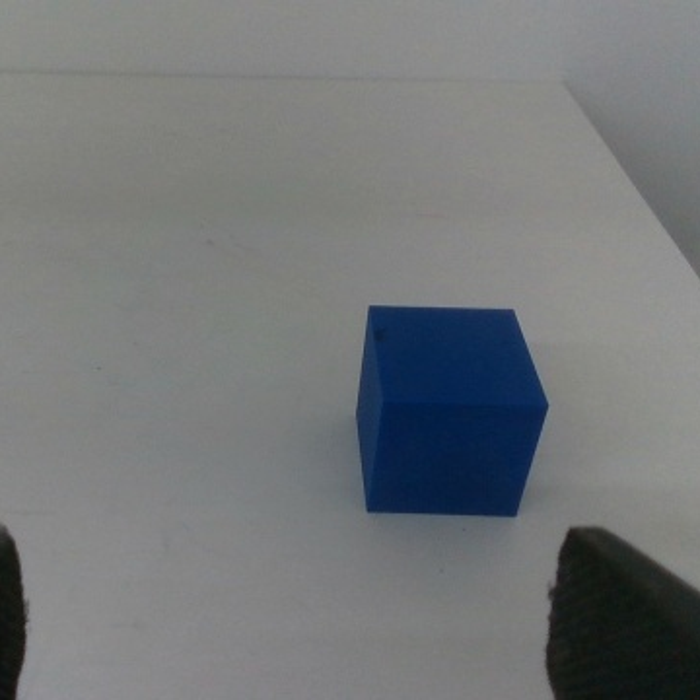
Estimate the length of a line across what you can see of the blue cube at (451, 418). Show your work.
Actual size: about 7.1 cm
Endpoints: (448, 514), (455, 308)
Apparent size = sqrt((455 - 448)^2 + (514 - 308)^2) = 206 px
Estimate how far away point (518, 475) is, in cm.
29.1
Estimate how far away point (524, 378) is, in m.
0.280
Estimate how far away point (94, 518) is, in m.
0.302
